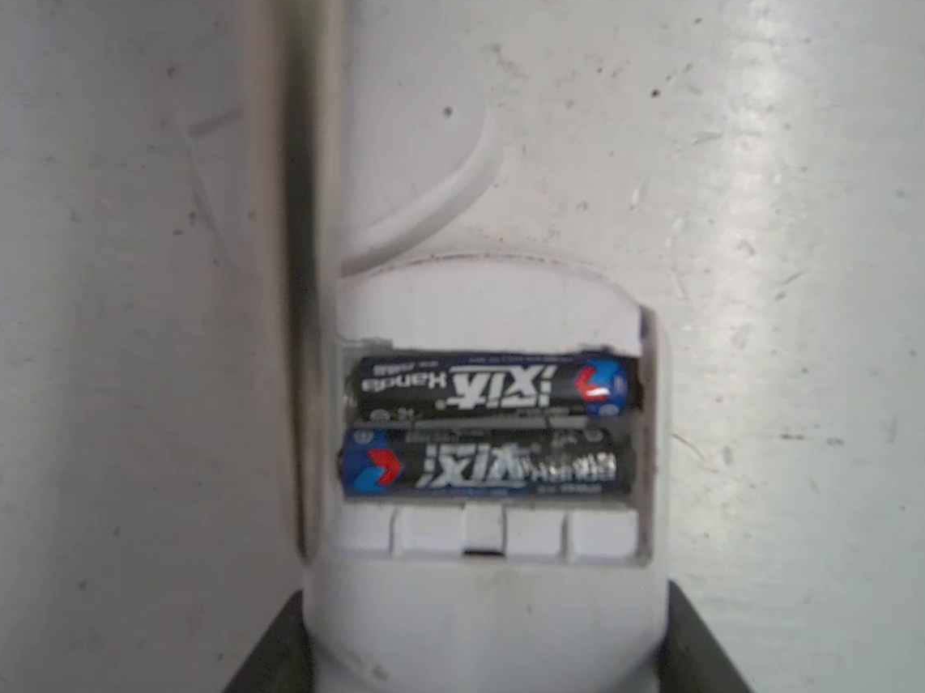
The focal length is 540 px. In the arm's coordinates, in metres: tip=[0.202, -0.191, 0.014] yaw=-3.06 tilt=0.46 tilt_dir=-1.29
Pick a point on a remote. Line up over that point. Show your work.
Remote: pixel (477, 634)
Going straight down, the gripper lands at: (453, 615)
Error right in the image ~ 0.005 m
Error up in the image ~ 0.011 m (as if seen from straight overhead; perspective puts the point's pixel below the landing spot)
Image right, in the arm's axes = (cos(yaw), sin(yaw)) = (cos(-3.06), sin(-3.06)) = (-0.997, -0.082)
Image up, in the arm's axes = (-sin(yaw), cos(yaw)) = (0.082, -0.997)
Move = error right * image right + error up * image up = 0.005 * (-0.997, -0.082) + 0.011 * (0.082, -0.997) = (-0.004, -0.011) m
Target = tip + move = (0.202, -0.191) + (-0.004, -0.011) = (0.198, -0.202) m
Length of the move = sqrt((-0.004)**2 + (-0.011)**2) = 0.012 m
Lined up to begin with (within 0.02 m)? 0.012 < 0.02, so yes
